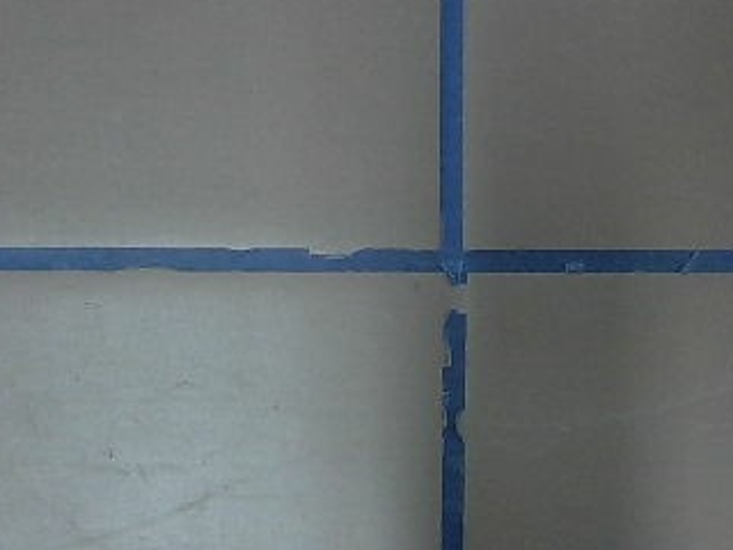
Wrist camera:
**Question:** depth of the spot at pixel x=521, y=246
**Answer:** 46.7cm

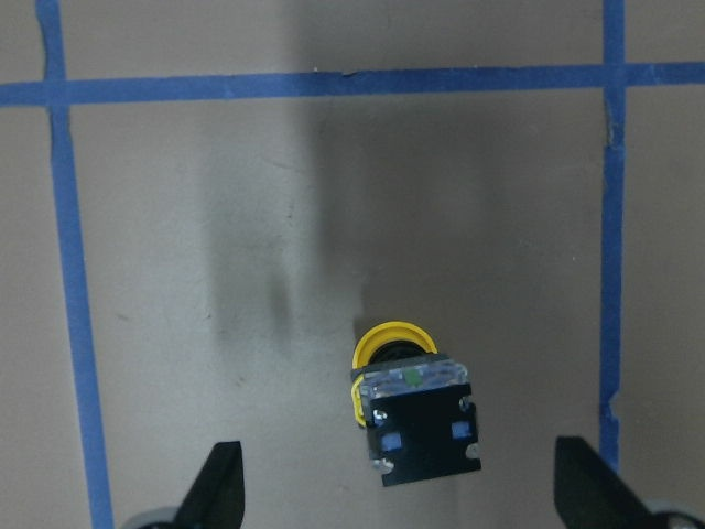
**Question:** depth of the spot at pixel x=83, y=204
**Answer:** 22.0cm

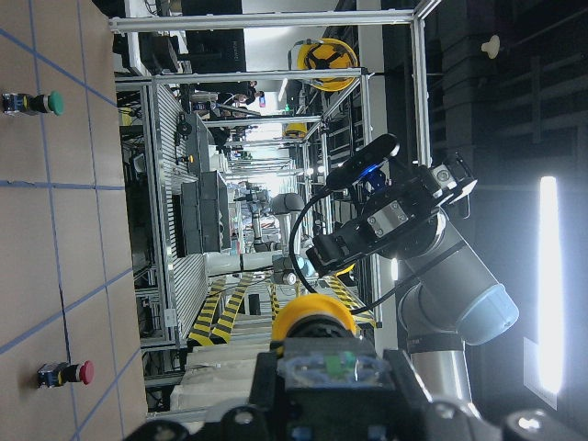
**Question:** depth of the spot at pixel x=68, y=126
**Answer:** 89.6cm

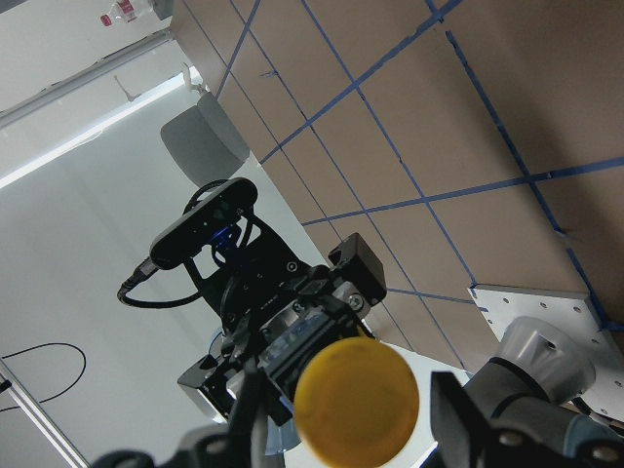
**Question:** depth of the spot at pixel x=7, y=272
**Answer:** 211.9cm

